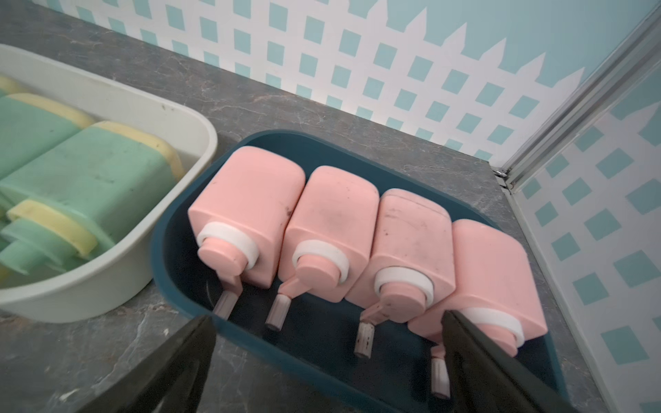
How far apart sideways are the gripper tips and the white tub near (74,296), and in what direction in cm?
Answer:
12.9 left
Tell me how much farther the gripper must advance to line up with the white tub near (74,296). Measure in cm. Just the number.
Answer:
2.1
